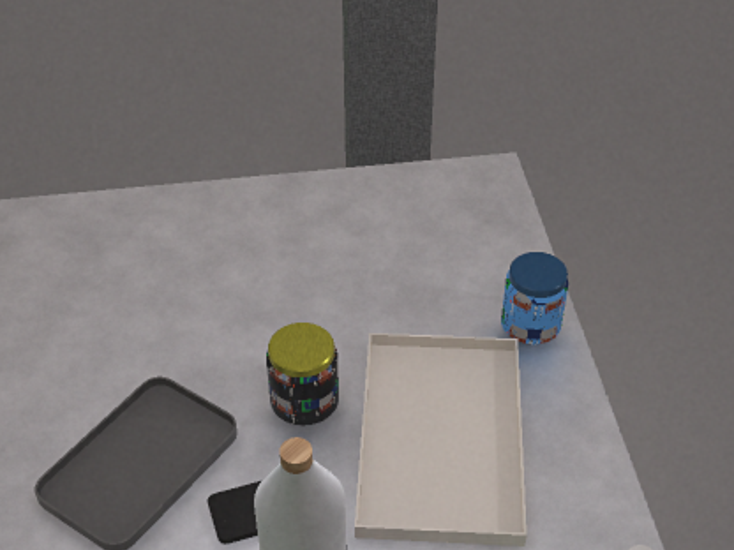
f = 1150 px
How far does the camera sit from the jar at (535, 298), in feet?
4.9 ft.

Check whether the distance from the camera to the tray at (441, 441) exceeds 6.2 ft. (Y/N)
N.

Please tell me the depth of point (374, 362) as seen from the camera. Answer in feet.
5.0 ft.

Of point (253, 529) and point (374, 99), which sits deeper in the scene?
Point (374, 99).

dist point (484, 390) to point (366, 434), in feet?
0.6 ft.

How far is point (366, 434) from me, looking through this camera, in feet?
4.8 ft.

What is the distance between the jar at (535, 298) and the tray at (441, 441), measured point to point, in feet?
0.7 ft.

